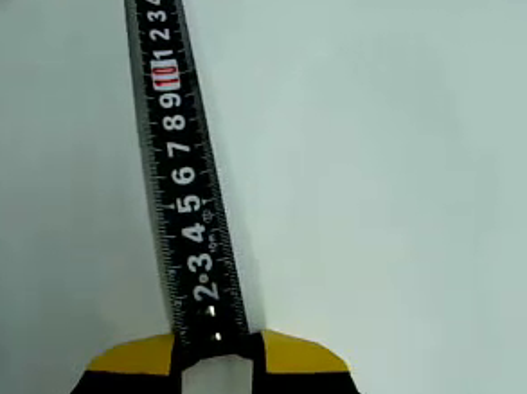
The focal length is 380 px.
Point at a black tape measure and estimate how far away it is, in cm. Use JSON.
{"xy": [196, 254], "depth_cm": 11.6}
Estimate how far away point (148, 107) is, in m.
0.14
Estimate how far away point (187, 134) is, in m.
0.13
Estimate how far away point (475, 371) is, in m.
0.11
